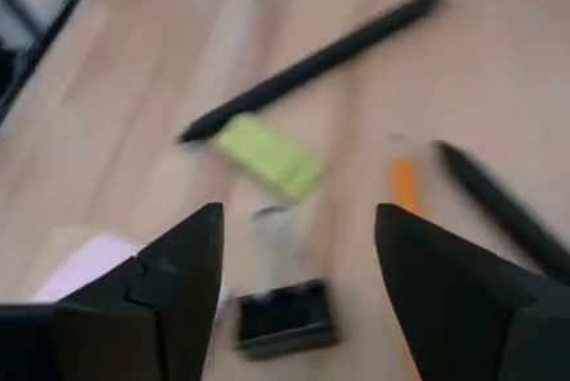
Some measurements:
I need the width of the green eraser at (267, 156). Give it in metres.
0.023 metres.

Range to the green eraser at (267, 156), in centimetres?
18.2 centimetres.

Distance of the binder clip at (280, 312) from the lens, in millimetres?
139 millimetres.

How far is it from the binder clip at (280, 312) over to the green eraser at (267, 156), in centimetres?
6.6 centimetres.

